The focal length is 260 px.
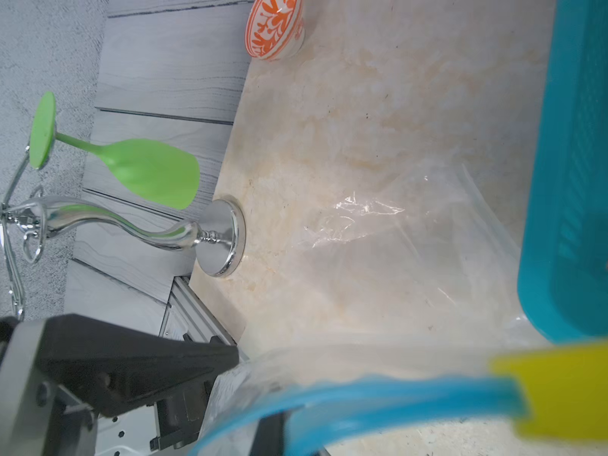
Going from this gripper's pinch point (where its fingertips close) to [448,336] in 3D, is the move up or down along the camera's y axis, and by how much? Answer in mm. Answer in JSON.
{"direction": "down", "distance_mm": 45}

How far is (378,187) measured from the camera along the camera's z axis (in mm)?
323

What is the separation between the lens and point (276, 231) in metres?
0.421

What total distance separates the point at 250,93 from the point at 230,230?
25.4 cm

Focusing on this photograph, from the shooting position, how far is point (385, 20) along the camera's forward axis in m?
0.340

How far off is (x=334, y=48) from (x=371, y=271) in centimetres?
30.1

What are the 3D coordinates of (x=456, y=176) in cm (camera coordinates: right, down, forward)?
(15.3, -4.8, 27.3)

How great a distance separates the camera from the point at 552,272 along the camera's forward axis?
155 millimetres

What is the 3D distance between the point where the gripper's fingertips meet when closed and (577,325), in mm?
163

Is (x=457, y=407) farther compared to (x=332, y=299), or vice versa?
(x=332, y=299)

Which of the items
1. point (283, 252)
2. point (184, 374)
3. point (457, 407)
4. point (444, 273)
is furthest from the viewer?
point (283, 252)

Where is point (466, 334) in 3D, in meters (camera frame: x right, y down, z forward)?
(0.154, 0.096, 0.252)

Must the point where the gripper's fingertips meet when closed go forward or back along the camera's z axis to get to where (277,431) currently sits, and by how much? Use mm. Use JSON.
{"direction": "back", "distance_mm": 24}

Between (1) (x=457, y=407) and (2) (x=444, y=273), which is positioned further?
(2) (x=444, y=273)

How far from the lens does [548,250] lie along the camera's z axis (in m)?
0.155

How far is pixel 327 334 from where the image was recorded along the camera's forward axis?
0.343 meters

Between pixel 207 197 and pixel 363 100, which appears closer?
pixel 363 100

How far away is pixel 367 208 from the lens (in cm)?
33.0

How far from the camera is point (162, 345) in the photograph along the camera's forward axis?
105 mm

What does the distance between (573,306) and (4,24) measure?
0.671 meters

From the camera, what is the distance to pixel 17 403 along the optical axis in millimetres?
67

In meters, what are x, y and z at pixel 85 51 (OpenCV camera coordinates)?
(-0.353, -0.264, 0.399)

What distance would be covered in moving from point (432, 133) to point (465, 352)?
21.0 centimetres

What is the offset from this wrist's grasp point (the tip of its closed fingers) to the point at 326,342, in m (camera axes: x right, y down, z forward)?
(0.035, 0.088, 0.245)

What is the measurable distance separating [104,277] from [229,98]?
441 millimetres

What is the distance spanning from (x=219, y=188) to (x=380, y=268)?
14.76 inches

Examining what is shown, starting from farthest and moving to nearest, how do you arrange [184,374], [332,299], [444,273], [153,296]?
[153,296]
[332,299]
[444,273]
[184,374]
